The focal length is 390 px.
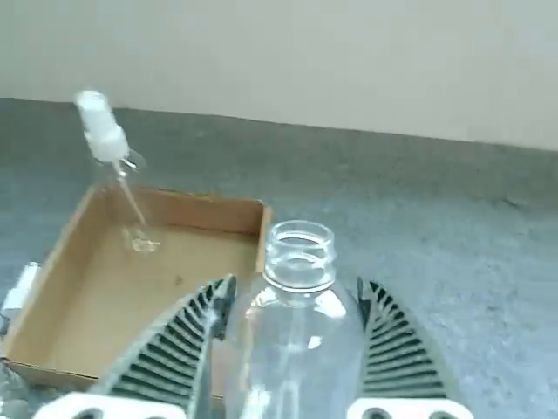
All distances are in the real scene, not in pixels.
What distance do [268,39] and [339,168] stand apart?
0.15 meters

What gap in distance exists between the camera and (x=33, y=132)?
42.7cm

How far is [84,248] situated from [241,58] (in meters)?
0.24

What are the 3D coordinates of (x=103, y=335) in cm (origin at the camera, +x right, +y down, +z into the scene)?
(-13.6, 9.2, 28.9)

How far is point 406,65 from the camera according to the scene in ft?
1.33

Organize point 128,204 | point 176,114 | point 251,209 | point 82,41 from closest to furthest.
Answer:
point 128,204, point 251,209, point 82,41, point 176,114

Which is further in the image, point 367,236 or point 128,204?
point 367,236

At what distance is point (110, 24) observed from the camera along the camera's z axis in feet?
1.30

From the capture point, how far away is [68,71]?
1.429 ft

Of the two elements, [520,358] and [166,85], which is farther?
[166,85]

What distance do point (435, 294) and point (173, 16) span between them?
13.97 inches

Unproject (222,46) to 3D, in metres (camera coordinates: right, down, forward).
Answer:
(-0.068, -0.167, 0.405)

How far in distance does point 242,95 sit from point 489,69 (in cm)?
26.1

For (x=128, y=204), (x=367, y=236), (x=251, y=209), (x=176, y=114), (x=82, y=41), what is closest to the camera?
(x=128, y=204)

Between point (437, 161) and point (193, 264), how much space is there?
28.8 centimetres

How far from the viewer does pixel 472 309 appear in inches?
12.79

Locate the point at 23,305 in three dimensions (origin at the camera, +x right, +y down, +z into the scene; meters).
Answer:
(-0.174, 0.062, 0.258)

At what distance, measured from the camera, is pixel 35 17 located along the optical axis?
393mm

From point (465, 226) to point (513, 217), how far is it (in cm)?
5.6

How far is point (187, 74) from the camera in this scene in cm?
43.1

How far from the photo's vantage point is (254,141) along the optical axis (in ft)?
1.45

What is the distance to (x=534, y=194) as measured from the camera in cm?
41.9

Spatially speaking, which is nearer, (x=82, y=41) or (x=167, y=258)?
(x=167, y=258)
